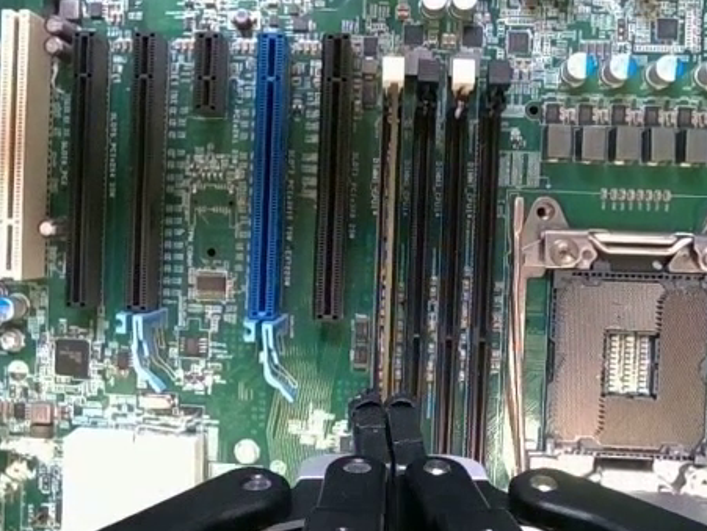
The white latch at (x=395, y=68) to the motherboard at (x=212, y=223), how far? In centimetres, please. approximately 8cm
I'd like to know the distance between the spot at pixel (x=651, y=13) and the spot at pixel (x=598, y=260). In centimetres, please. approximately 8cm
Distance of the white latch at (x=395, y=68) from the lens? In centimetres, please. approximately 18cm
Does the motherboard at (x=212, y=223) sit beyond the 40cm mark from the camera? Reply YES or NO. NO
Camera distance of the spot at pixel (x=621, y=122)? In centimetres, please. approximately 20cm
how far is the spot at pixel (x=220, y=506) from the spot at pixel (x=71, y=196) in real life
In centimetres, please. approximately 14cm
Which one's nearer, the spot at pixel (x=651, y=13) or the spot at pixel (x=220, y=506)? the spot at pixel (x=220, y=506)
